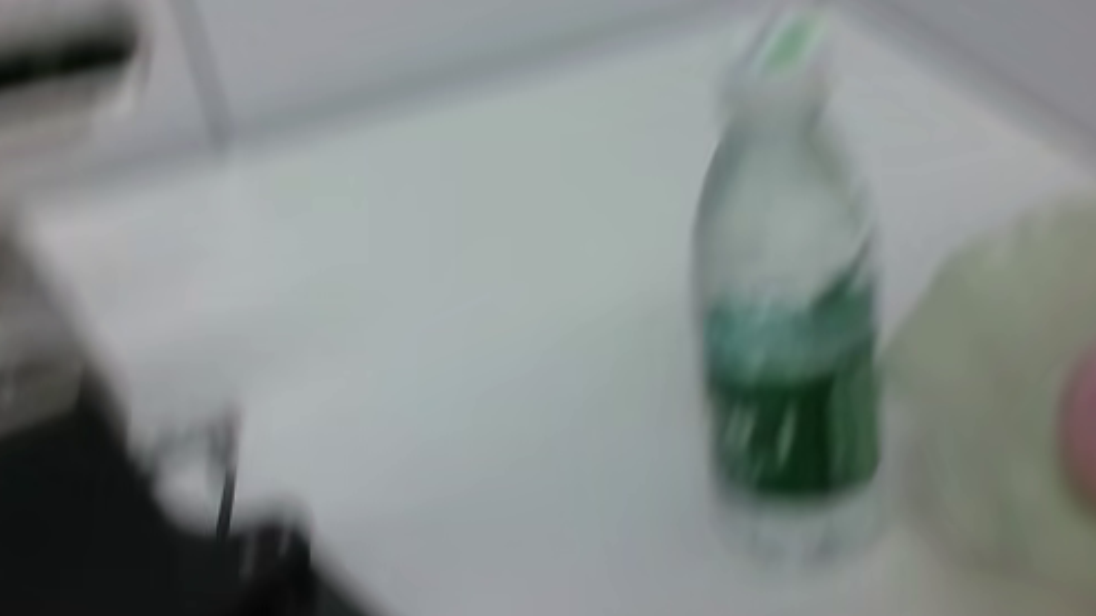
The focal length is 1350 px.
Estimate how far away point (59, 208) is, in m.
0.796
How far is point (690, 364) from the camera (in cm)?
57.5
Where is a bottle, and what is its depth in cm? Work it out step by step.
Location: (789, 360)
Edge pixels: (696, 290), (878, 276)
Apparent span = sqrt((878 - 696)^2 + (290 - 276)^2) = 183 px
Actual span: about 5.8 cm
Distance from the camera = focal length * actual span / apparent span = 1350 * 5.8 / 183 = 42.8 cm
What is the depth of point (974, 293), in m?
0.501
